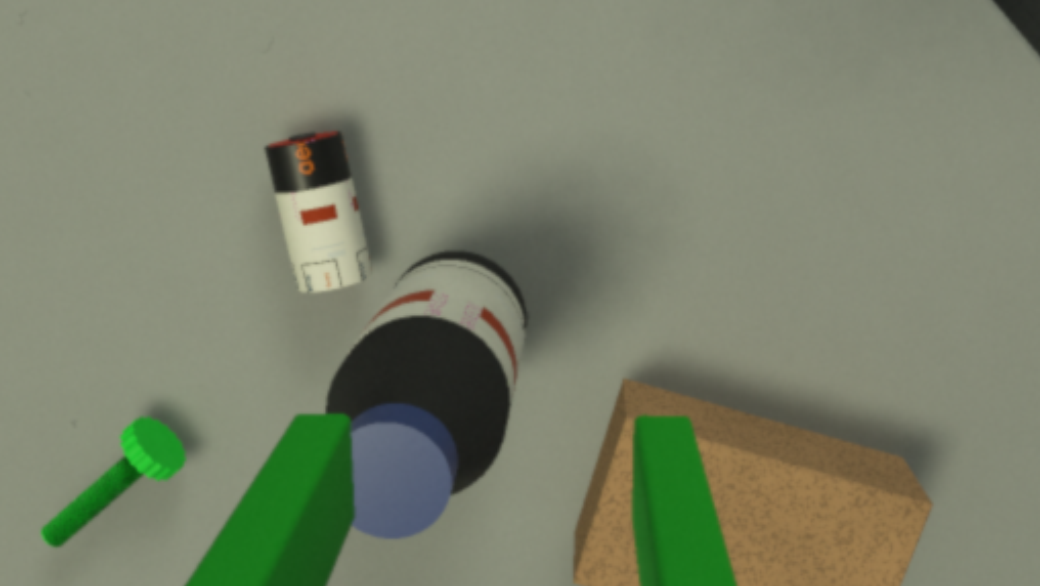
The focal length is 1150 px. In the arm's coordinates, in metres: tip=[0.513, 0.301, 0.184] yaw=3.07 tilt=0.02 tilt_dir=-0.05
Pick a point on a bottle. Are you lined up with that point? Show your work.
Bottle: at (430, 390)
Going straight down, the gripper lands at: (556, 172)
Error right in the picture ≈ -0.028 m
Error up in the picture ≈ -0.038 m
Picture right, in the arm's axes = (cos(yaw), sin(yaw)) = (cos(3.07), sin(3.07)) = (-0.997, 0.072)
Picture up, in the arm's axes = (-sin(yaw), cos(yaw)) = (-0.072, -0.997)
Move = error right × picture right + error up × picture up = -0.028 × (-0.997, 0.072) + (-0.038) × (-0.072, -0.997) = (0.031, 0.036) m
New position = tip + move = (0.513, 0.301) + (0.031, 0.036) = (0.544, 0.337) m
Length of the move = √(0.031² + 0.036²) = 0.048 m
Lined up (within 0.02 m)? 0.048 ≥ 0.02, so no
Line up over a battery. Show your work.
Battery: at (318, 212)
Going straight down, the gripper lands at: (556, 172)
Error right in the picture ≈ -0.078 m
Error up in the picture ≈ -0.010 m
Picture right, in the arm's axes = (cos(yaw), sin(yaw)) = (cos(3.07), sin(3.07)) = (-0.997, 0.072)
Picture up, in the arm's axes = (-sin(yaw), cos(yaw)) = (-0.072, -0.997)
Move = error right × picture right + error up × picture up = -0.078 × (-0.997, 0.072) + (-0.010) × (-0.072, -0.997) = (0.078, 0.004) m
New position = tip + move = (0.513, 0.301) + (0.078, 0.004) = (0.591, 0.305) m
Length of the move = √(0.078² + 0.004²) = 0.078 m
Lined up already (within 0.02 m)? 0.078 ≥ 0.02, so no
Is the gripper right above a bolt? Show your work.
Bolt: at (142, 457)
Going straight down, the gripper lands at: (556, 172)
Error right in the picture ≈ -0.144 m
Error up in the picture ≈ -0.098 m
Picture right, in the arm's axes = (cos(yaw), sin(yaw)) = (cos(3.07), sin(3.07)) = (-0.997, 0.072)
Picture up, in the arm's axes = (-sin(yaw), cos(yaw)) = (-0.072, -0.997)
Move = error right × picture right + error up × picture up = -0.144 × (-0.997, 0.072) + (-0.098) × (-0.072, -0.997) = (0.151, 0.087) m
New position = tip + move = (0.513, 0.301) + (0.151, 0.087) = (0.664, 0.388) m
Length of the move = √(0.151² + 0.087²) = 0.174 m
Lined up (within 0.02 m)? 0.174 ≥ 0.02, so no
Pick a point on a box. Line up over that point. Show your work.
Box: at (778, 517)
Going straight down, the gripper lands at: (556, 172)
Error right in the picture ≈ 0.076 m
Error up in the picture ≈ -0.108 m
Picture right, in the arm's axes = (cos(yaw), sin(yaw)) = (cos(3.07), sin(3.07)) = (-0.997, 0.072)
Picture up, in the arm's axes = (-sin(yaw), cos(yaw)) = (-0.072, -0.997)
Move = error right × picture right + error up × picture up = 0.076 × (-0.997, 0.072) + (-0.108) × (-0.072, -0.997) = (-0.068, 0.113) m
New position = tip + move = (0.513, 0.301) + (-0.068, 0.113) = (0.445, 0.414) m
Length of the move = √((-0.068)² + 0.113²) = 0.132 m
Lined up already (within 0.02 m)? 0.132 ≥ 0.02, so no
